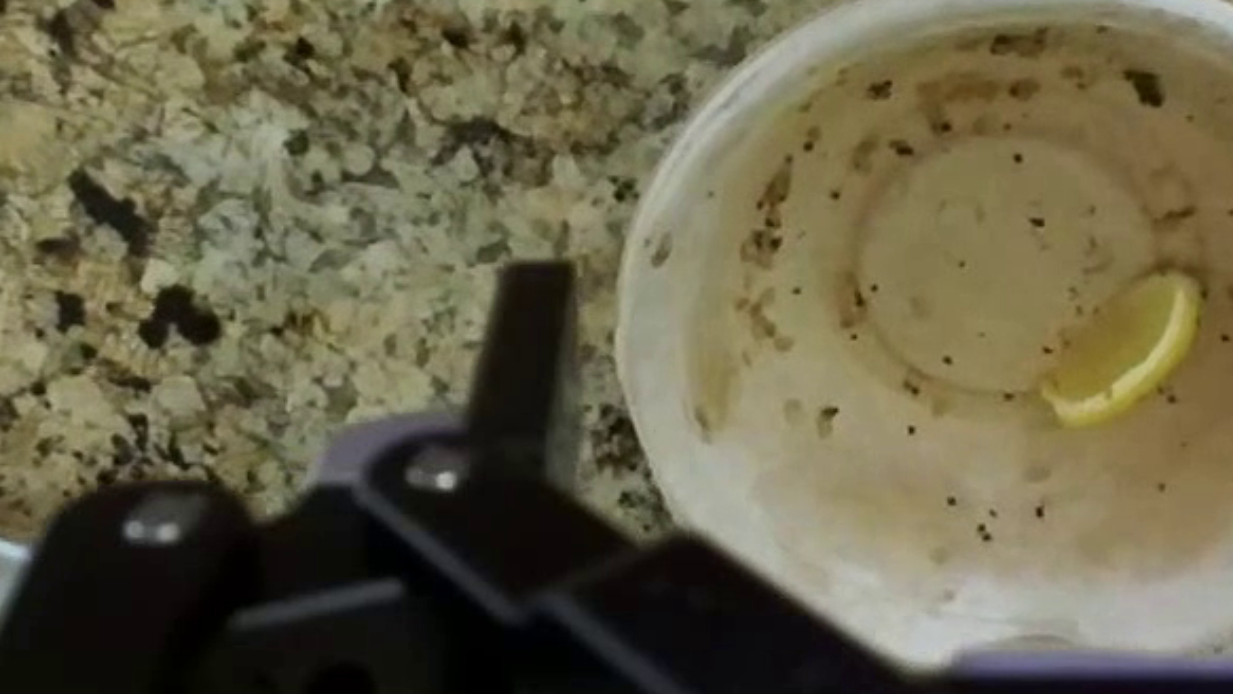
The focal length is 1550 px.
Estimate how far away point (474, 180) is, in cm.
46.7
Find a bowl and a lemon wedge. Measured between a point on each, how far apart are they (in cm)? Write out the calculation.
Bowl: pixel (1020, 136), depth ~ 42.6 cm
Lemon wedge: pixel (1134, 337), depth ~ 43.3 cm
Difference in the image plane ~ 6.5 cm
Depth difference = 43.3 - 42.6 = 0.7 cm
Distance = sqrt(difference in the image plane**2 + depth difference**2) = sqrt(6.5**2 + 0.7**2) = 6.5 cm
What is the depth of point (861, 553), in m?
0.446
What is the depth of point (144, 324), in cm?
50.3
